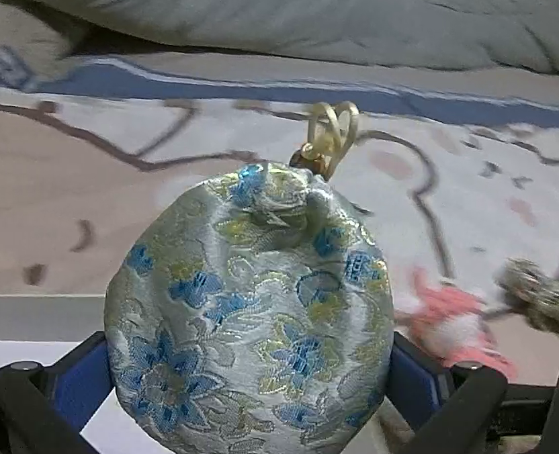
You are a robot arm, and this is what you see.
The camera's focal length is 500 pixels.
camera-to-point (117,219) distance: 43 cm
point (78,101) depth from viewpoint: 49 cm
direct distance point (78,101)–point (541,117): 65 cm
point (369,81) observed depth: 69 cm
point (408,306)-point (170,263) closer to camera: point (170,263)
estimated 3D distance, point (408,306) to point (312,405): 29 cm
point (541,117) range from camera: 70 cm
